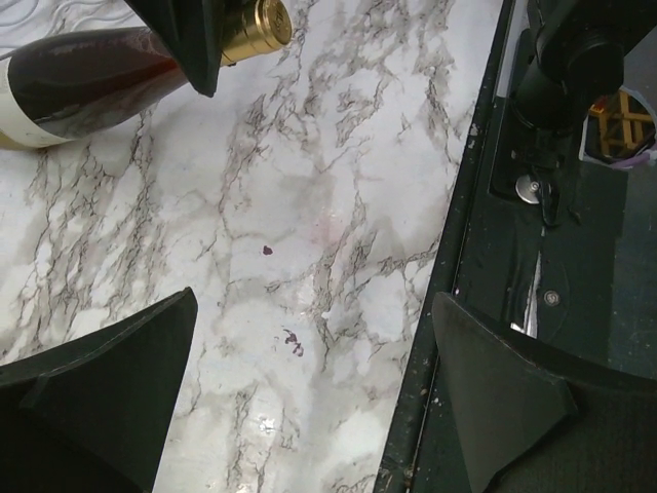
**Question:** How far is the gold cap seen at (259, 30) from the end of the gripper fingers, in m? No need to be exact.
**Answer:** Close to 0.17 meters.

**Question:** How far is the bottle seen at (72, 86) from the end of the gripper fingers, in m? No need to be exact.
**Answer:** Close to 0.27 meters.

